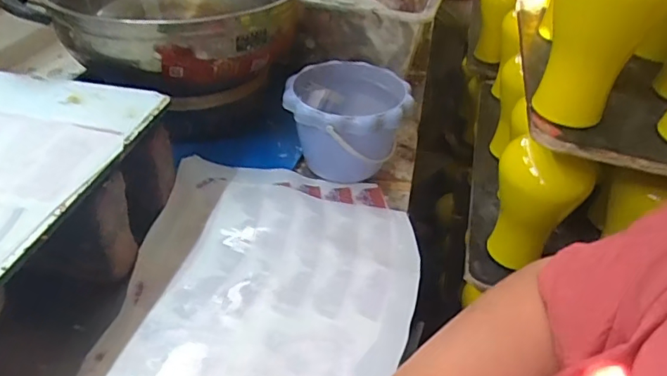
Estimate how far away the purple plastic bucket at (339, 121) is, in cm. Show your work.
Edges: (281, 102), (414, 102)
Real size ≈ 17.2 cm
Apparent size = 414 - 281 = 133 px
Focal length ≈ 510 px
Distance = focal length · real size / apparent size = 510 · 17.2 / 133 = 66.0 cm
